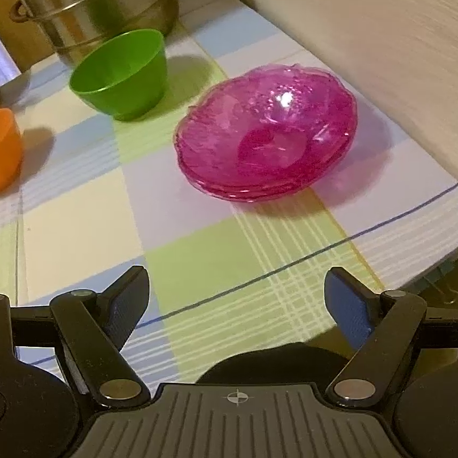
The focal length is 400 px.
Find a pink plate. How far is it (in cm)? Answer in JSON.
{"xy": [265, 133], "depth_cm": 43.9}
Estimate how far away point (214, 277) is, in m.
0.35
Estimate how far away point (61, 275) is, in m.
0.40
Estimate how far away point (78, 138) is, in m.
0.56
